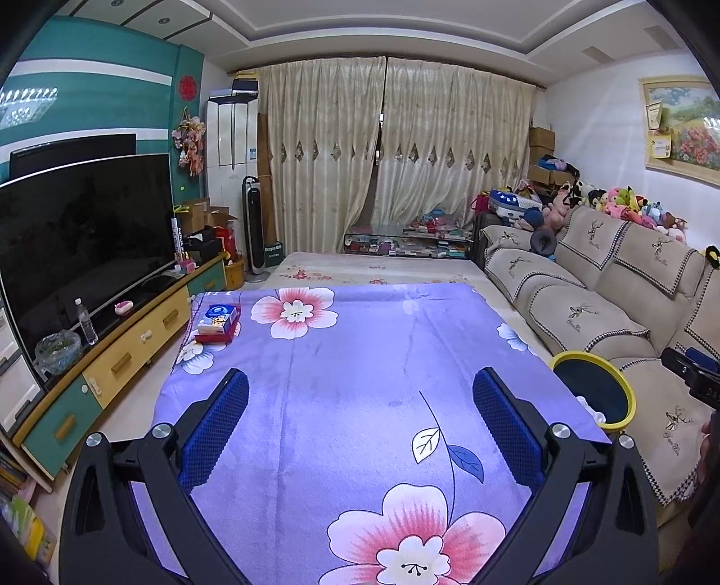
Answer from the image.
Next, the distance between point [387, 141] and point [313, 172]. In feet, please.
It's about 2.8 feet.
For the log: distance between point [249, 418] and point [456, 200]? In feet, please.
Roughly 9.7 feet in a straight line.
Could you estimate how far point [545, 296] is from the camera? In feet, please.
I'd estimate 4.3 feet.
Compute the depth of point [387, 141] in camera coordinates. In feet, please.
8.4 feet from the camera.
Is point [456, 200] farther from the camera than point [249, 418], or is it the other way around?
That's point [456, 200].
what depth is point [131, 240] at
In feet, please.
I'd say 4.4 feet.
